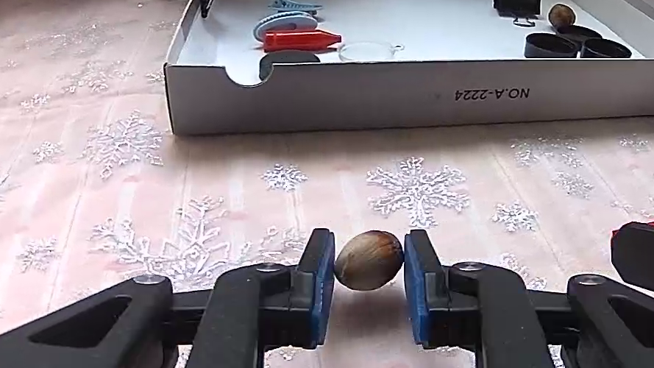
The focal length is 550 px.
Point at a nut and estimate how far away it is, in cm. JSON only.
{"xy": [368, 271], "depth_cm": 15.1}
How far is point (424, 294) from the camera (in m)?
0.10
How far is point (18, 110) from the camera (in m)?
0.25
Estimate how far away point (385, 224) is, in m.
0.20
